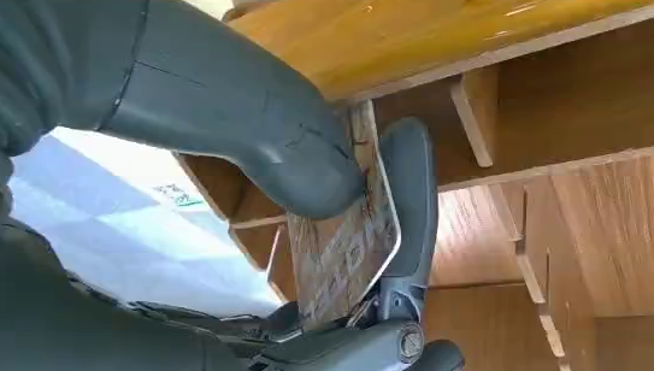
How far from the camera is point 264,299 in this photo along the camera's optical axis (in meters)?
3.519

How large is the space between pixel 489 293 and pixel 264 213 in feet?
0.380

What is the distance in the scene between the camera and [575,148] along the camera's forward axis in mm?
132

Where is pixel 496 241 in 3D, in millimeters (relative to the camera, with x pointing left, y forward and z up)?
(-73, 218, -24)

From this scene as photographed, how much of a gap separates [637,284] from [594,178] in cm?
6.0

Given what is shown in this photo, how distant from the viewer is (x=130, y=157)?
10.85 inches

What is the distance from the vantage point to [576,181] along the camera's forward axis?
183mm

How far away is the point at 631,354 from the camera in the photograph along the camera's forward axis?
8.10 inches

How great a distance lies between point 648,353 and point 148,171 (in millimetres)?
255

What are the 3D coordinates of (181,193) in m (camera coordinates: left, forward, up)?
(0.081, 0.301, -0.005)

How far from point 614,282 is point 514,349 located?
2.01 inches

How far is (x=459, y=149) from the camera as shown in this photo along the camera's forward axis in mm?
153

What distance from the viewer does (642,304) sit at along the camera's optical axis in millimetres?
209

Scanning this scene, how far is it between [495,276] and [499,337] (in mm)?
29

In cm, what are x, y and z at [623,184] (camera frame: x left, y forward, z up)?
(-10.5, 17.6, 0.0)

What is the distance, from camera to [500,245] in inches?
8.60

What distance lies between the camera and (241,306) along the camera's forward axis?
3.792 meters
